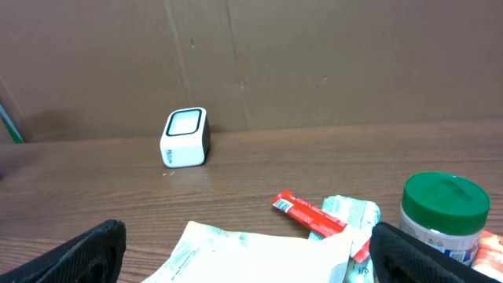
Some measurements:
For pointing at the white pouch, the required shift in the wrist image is down.
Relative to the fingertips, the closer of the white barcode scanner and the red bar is the red bar.
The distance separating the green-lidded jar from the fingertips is 7.6 inches.
